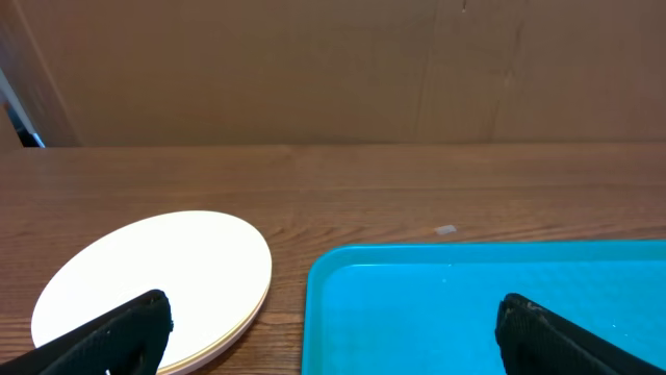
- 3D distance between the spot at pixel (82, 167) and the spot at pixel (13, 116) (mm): 205
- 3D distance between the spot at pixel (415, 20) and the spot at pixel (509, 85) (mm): 204
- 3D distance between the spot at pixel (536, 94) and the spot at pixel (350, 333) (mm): 544
